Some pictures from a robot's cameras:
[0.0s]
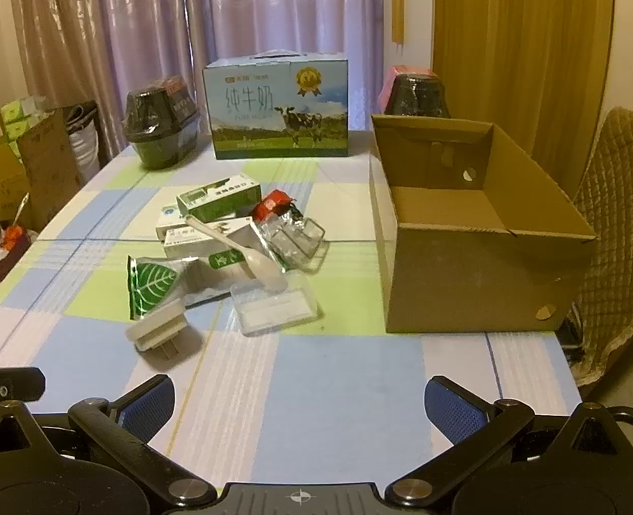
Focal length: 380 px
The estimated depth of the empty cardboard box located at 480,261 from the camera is thirty-three centimetres.
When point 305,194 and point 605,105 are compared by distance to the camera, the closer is point 305,194.
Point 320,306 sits forty-three centimetres from the camera.
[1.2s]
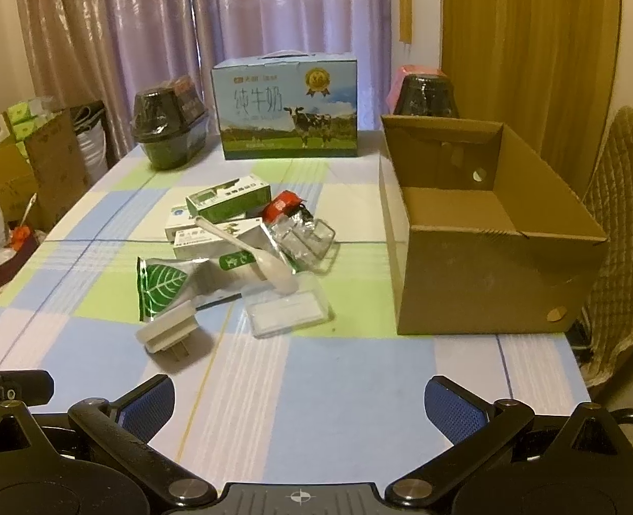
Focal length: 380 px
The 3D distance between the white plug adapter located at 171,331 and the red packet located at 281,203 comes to twenty-eight centimetres.
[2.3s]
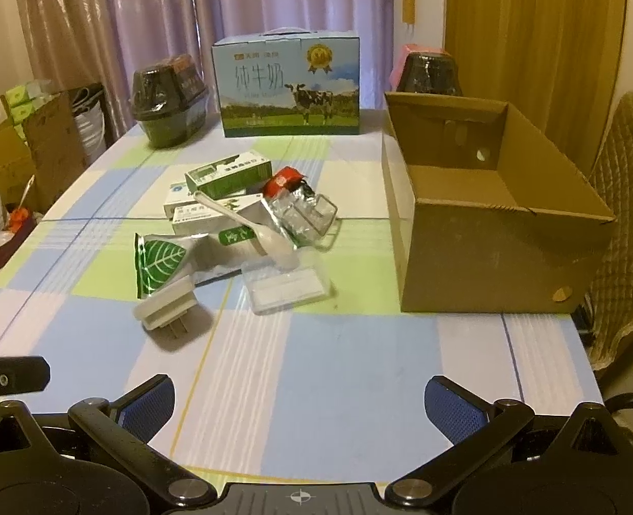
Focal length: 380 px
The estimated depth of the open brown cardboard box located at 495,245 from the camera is thirty-two centimetres.
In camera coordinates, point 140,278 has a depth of forty-one centimetres.
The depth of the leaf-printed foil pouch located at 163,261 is forty-one centimetres.
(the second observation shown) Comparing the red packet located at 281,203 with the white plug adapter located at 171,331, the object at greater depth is the red packet.
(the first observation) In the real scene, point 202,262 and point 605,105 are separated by one hundred six centimetres, point to point.
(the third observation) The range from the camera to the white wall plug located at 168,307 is thirty-four centimetres.
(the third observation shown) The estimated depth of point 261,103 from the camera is seventy centimetres.
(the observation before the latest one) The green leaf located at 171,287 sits forty-two centimetres from the camera.
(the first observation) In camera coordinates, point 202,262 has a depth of forty-three centimetres.
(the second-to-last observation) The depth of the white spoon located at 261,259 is forty-four centimetres.
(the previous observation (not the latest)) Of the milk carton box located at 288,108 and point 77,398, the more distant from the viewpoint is the milk carton box located at 288,108.
